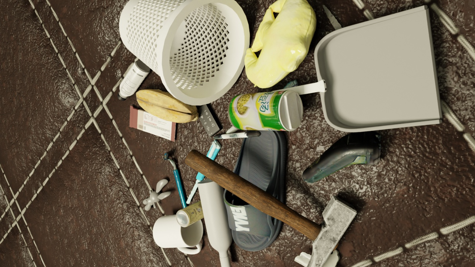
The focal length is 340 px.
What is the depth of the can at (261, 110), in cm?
59.1
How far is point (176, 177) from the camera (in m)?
0.793
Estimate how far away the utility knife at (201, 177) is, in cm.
76.1
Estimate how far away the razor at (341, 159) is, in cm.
56.9
